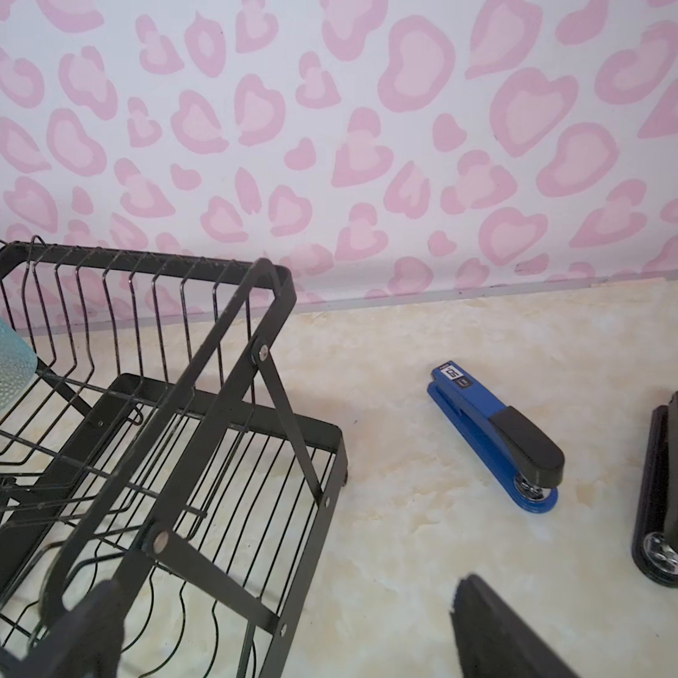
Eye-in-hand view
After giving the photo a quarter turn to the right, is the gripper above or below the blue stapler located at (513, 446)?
above
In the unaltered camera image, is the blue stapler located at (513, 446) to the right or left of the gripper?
right
